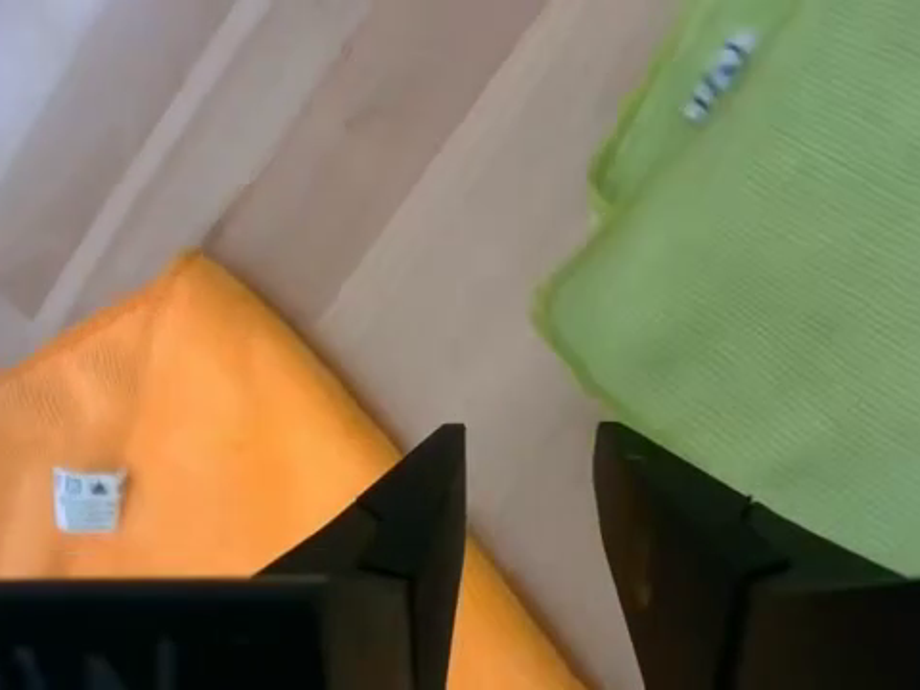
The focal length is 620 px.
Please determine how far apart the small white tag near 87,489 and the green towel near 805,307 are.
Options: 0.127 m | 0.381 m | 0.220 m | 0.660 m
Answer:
0.220 m
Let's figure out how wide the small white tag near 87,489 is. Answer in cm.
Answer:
2.1 cm
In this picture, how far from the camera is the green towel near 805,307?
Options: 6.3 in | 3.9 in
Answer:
6.3 in
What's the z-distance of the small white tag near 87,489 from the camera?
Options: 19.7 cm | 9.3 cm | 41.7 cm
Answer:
19.7 cm
